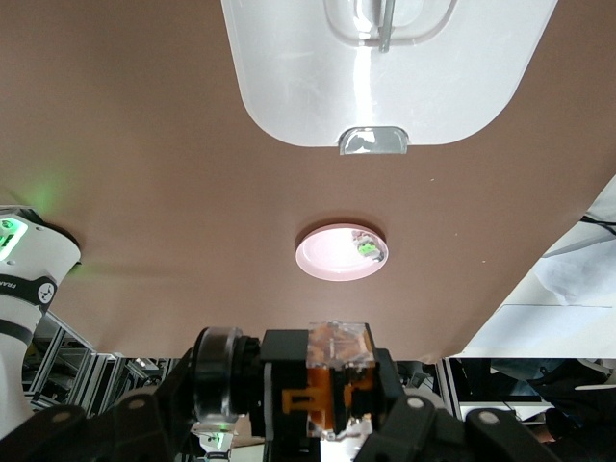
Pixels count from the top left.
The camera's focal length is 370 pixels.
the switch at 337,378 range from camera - 4.8 inches
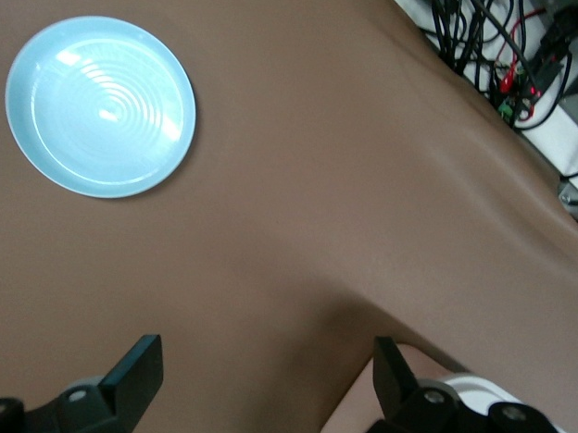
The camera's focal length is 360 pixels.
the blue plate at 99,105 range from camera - 15.2 inches
